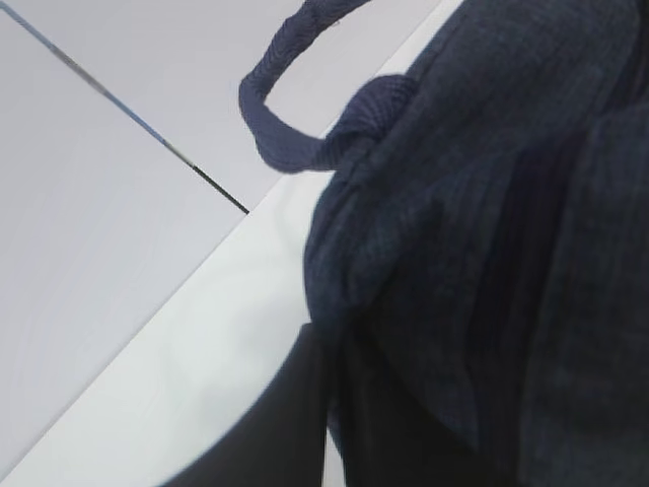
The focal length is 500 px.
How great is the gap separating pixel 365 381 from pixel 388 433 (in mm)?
16

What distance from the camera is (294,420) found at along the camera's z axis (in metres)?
0.078

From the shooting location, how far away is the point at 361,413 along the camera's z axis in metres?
0.080

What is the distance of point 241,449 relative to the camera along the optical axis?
0.069 m

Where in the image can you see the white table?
[182, 376]

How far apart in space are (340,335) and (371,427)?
34mm

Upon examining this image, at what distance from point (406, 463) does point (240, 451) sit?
22mm

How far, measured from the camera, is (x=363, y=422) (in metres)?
0.077

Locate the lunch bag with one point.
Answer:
(487, 245)

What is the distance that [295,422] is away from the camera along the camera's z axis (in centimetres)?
7.7

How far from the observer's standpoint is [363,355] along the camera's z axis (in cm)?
9.9

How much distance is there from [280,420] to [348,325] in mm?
37

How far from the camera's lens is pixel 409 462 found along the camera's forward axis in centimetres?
6.7

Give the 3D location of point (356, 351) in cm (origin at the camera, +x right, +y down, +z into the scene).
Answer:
(0.6, 2.5, 10.1)

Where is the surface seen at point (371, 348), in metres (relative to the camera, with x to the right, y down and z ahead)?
(0.009, 0.025, 0.104)

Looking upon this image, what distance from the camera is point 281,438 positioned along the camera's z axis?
0.072m
